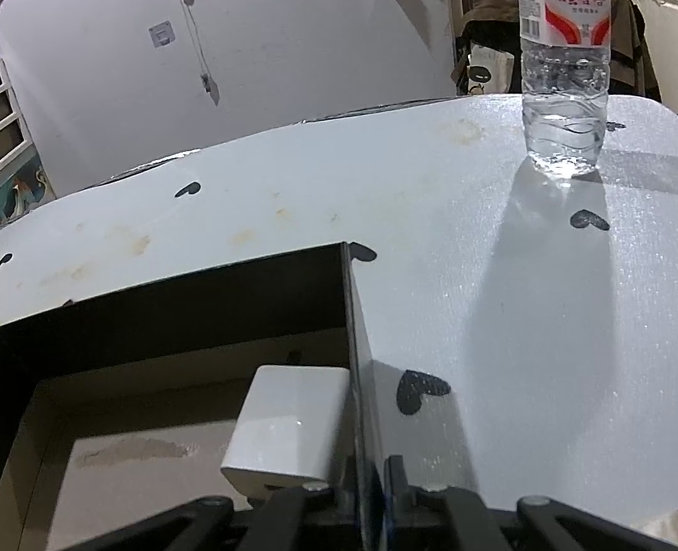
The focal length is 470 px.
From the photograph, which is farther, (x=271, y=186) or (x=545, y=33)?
(x=271, y=186)

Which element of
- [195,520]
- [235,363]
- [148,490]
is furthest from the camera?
[235,363]

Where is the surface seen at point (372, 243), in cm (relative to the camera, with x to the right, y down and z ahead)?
(2.1, -2.0, 29.8)

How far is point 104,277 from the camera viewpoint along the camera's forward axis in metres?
0.346

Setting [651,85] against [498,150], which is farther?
[651,85]

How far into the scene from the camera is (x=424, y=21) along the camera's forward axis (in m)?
0.952

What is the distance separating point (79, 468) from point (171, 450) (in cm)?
5.8

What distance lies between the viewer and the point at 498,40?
2.928 feet

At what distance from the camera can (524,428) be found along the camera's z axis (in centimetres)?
17.5

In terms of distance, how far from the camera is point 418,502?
0.085 meters

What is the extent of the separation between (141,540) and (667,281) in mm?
273

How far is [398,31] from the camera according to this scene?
3.182 feet

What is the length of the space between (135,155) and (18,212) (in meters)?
0.346

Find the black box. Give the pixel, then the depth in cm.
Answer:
(164, 317), 20.2 cm

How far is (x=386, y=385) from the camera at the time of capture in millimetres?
208

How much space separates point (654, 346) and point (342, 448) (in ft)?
0.519

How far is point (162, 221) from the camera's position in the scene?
39.6cm

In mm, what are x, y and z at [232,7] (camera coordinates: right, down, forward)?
(-248, -615, 929)
